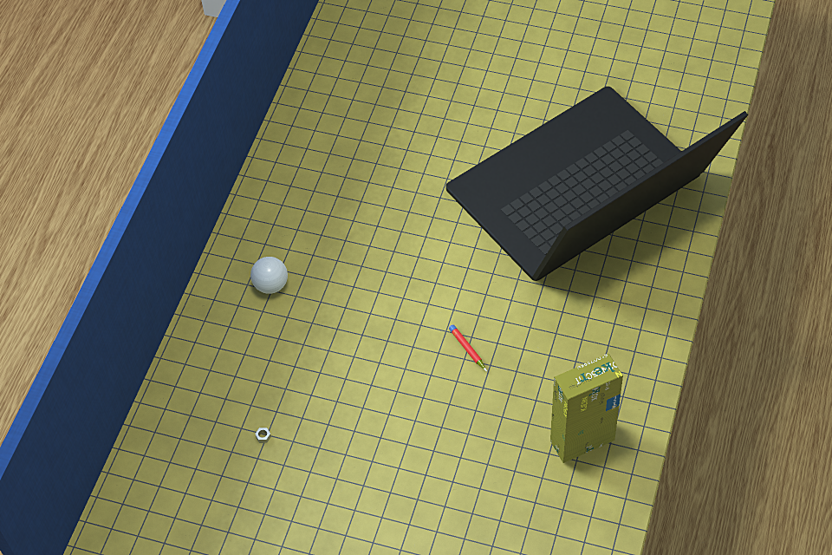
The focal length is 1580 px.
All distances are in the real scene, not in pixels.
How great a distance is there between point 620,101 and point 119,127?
4.690ft

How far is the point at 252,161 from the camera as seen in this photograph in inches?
101.79

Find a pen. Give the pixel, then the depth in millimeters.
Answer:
(466, 346), 2355 millimeters

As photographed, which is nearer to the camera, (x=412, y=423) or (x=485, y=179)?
(x=412, y=423)

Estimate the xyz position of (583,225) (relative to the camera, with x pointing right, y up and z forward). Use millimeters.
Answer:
(241, 74, 2270)

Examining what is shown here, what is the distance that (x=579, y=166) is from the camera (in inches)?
99.84

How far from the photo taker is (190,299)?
243.5 cm

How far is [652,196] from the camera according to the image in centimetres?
241.9

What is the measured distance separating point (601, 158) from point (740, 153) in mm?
1044

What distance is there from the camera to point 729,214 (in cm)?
340.4

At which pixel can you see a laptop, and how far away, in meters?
[578, 179], 2.520 meters

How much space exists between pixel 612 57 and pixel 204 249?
0.77 m

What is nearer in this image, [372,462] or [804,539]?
[372,462]

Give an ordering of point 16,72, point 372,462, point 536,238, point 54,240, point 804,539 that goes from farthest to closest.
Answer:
1. point 16,72
2. point 54,240
3. point 804,539
4. point 536,238
5. point 372,462

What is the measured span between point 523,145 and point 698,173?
28.5cm

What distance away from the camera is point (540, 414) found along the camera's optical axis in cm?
229.5

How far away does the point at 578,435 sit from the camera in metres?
2.20

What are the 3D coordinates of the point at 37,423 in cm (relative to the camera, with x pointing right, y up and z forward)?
(-48.4, -18.7, 201.9)

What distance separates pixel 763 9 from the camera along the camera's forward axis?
273.0cm
